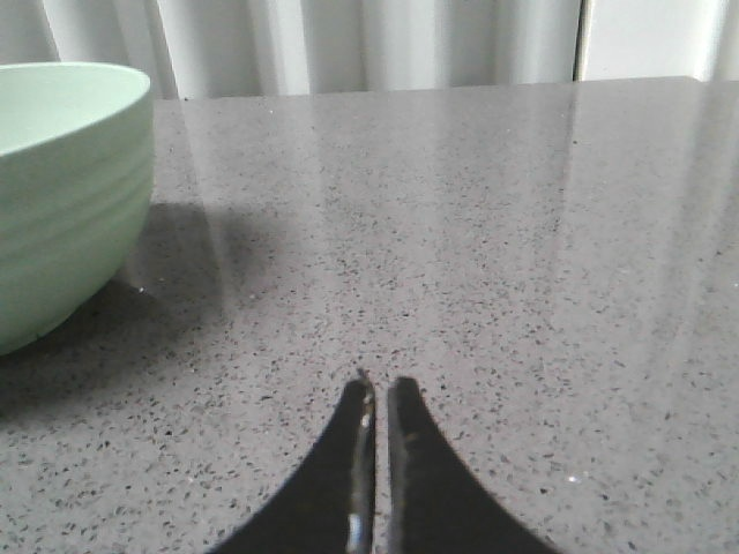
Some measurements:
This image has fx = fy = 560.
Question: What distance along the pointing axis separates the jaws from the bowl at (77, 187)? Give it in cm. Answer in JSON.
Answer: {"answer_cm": 10.0}

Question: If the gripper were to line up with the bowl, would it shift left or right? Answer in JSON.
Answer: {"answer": "left"}

